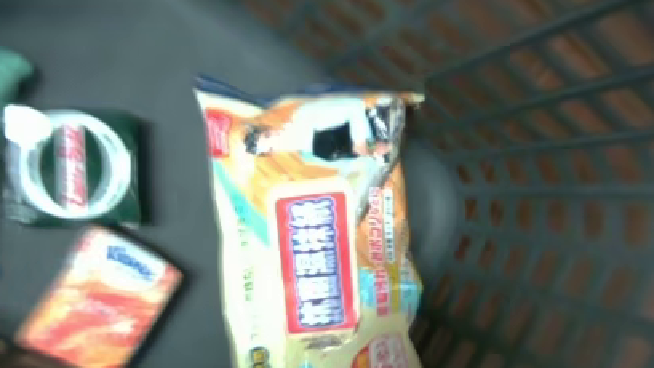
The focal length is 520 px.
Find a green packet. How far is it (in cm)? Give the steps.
Position in the image: (72, 152)
Endpoints: (7, 164), (136, 169)
Size in pixels = √((136 − 7)² + (169 − 164)²) = 129 px
Actual size ≈ 6.5 cm
Distance from the camera = focal length × actual size / size in pixels = 520 × 6.5 / 129 = 26.2 cm
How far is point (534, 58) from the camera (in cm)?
22.4
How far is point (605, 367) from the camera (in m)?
0.247
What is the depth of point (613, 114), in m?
0.231
